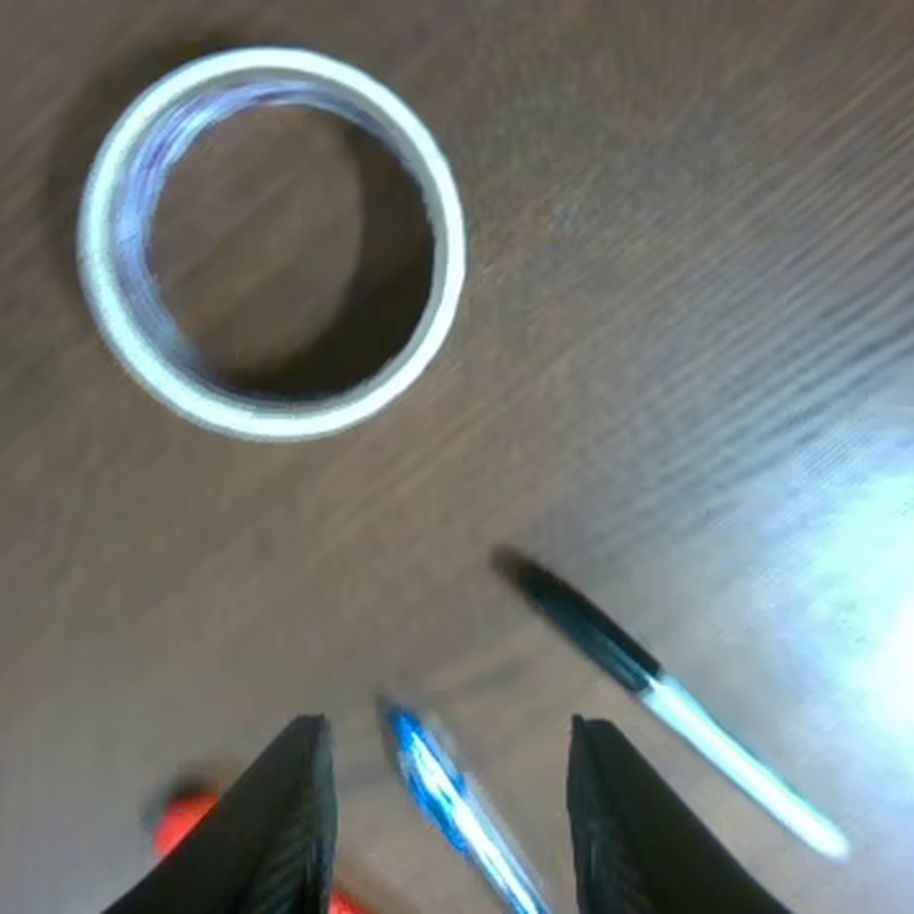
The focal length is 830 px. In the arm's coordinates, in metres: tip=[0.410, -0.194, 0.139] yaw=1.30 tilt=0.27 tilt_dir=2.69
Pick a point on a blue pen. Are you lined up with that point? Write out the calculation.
Blue pen: pixel (448, 798)
Going straight down, the gripper lands at: (431, 499)
Gap right in the picture ~ 0.004 m
Gap up in the picture ~ -0.092 m
Picture right, in the arm's axes = (cos(yaw), sin(yaw)) = (cos(1.30), sin(1.30)) = (0.267, 0.964)
Picture up, in the arm's axes = (-sin(yaw), cos(yaw)) = (-0.964, 0.267)
Move = gap right * picture right + gap up * picture up = 0.004 * (0.267, 0.964) + (-0.092) * (-0.964, 0.267) = (0.090, -0.021) m
Goal = tip + move = (0.410, -0.194) + (0.090, -0.021) = (0.500, -0.215) m
Distance to move = sqrt(0.090**2 + (-0.021)**2) = 0.092 m
Lined up (within 0.02 m)? 0.092 >= 0.02, so no
